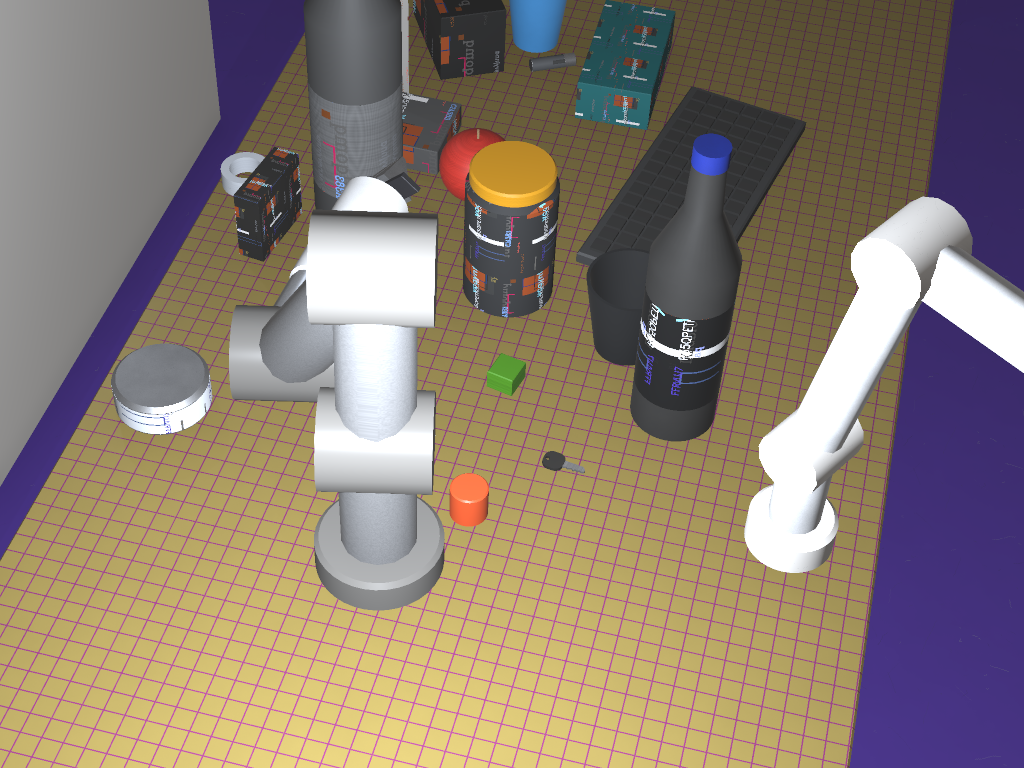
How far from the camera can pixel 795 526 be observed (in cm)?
142.2

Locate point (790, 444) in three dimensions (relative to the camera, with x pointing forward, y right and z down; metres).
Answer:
(1.350, 0.215, 0.047)

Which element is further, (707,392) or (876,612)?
(876,612)

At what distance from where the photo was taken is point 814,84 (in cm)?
190.7

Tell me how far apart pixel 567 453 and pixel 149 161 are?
1.231 meters

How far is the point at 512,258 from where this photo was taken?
1.578m

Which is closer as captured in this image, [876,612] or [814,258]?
[814,258]

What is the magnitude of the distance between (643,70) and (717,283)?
49.5 cm

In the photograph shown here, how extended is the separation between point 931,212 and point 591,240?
55.4 cm

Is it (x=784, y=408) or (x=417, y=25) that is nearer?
(x=784, y=408)

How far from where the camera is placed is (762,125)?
182.7 centimetres

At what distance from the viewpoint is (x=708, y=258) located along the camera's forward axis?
4.584 ft

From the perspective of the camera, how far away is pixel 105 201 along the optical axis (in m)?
2.416

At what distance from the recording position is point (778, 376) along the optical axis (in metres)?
1.601

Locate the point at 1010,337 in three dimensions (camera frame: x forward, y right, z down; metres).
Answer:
(1.153, 0.328, -0.031)

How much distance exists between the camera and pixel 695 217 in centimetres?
138.4

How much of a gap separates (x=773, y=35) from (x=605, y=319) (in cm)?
56.8
